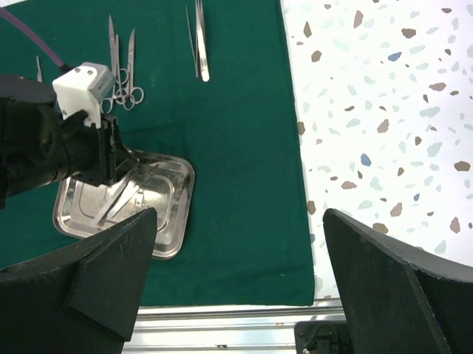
Between the tray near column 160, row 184 and the cloth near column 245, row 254, the end effector is closest to the cloth.
